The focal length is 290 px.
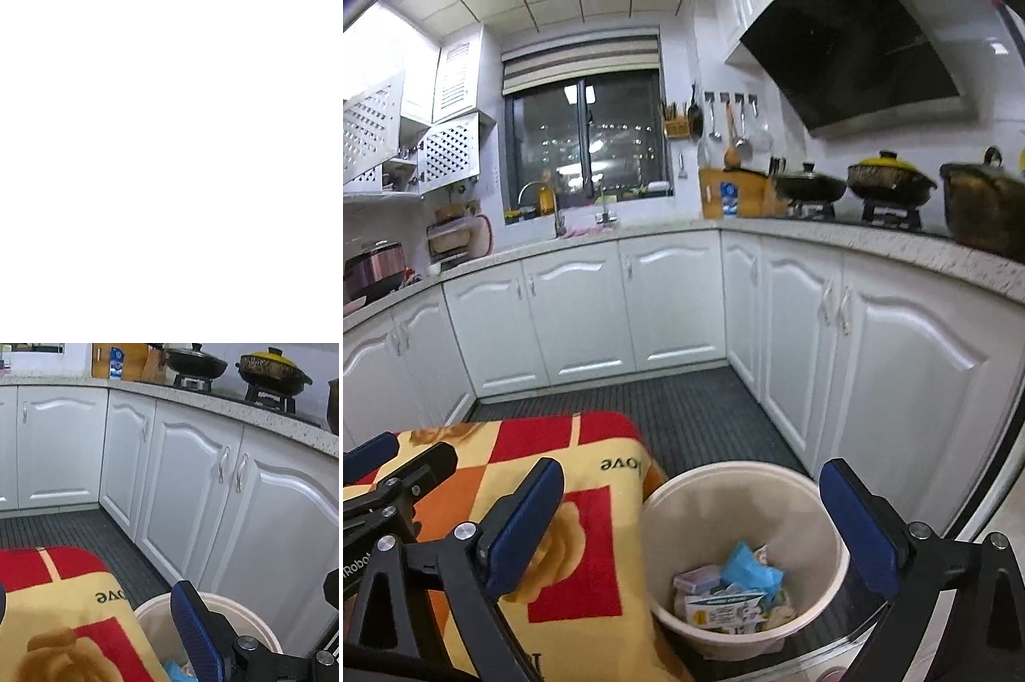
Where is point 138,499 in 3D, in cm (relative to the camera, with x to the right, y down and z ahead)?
(-13.7, -5.9, 127.0)

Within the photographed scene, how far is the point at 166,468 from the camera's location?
1075mm

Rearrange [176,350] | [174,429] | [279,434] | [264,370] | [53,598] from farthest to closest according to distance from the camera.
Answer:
[176,350] → [174,429] → [264,370] → [279,434] → [53,598]

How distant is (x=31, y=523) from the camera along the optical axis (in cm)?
138.3

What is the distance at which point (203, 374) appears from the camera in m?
1.225

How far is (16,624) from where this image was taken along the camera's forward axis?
27.1 centimetres

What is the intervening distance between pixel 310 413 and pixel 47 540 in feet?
4.359

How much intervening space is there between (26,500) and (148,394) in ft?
2.802

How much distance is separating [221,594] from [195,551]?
17.5cm

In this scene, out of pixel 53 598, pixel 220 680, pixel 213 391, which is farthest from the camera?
pixel 213 391

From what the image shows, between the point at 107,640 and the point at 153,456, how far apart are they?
919 millimetres

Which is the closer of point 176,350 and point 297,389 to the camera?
point 297,389

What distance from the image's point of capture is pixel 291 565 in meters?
0.669

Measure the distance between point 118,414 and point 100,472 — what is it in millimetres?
377

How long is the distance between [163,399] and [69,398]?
21.77 inches

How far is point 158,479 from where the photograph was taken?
112.7 cm

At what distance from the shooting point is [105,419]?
1.447 m

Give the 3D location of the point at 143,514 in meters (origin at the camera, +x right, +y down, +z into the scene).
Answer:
(-0.112, 0.011, 1.243)

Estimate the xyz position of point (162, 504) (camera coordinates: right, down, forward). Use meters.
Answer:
(-0.028, -0.030, 1.125)

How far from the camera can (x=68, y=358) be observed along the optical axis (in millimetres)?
1656

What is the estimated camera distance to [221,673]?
0.075 metres

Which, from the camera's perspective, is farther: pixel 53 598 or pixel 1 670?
pixel 53 598

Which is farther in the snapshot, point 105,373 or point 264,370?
point 105,373
